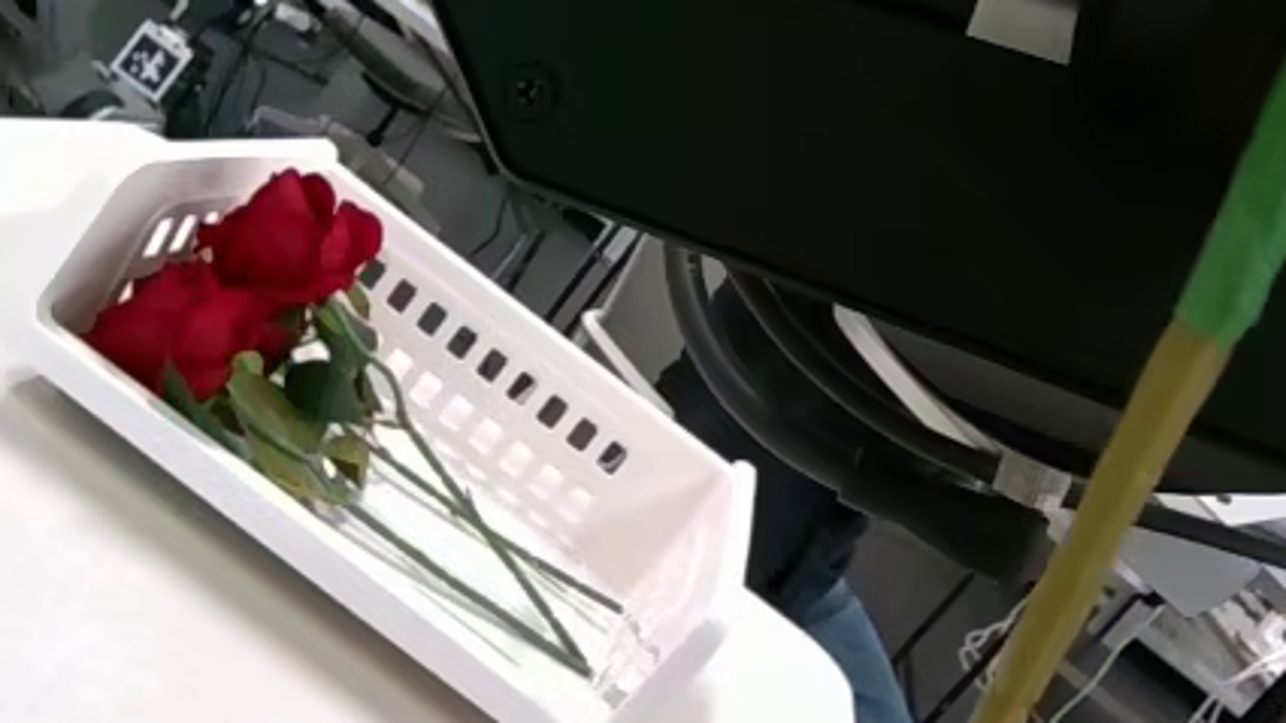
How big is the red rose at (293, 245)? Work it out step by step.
Physical span ≈ 7.4 cm
Edges: (237, 286), (350, 204)
Span in pixels = √((350 − 237)² + (286 − 204)²) = 140 px
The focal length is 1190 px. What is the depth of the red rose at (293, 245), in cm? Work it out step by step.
Distance from the camera = focal length × physical span / span in pixels = 1190 × 7.4 / 140 = 62.9 cm
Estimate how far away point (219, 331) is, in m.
0.571
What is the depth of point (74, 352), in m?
0.534
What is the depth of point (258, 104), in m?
3.810
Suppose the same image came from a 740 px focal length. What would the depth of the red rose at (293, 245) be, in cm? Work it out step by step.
Distance from the camera = focal length × physical span / span in pixels = 740 × 7.4 / 140 = 39.1 cm
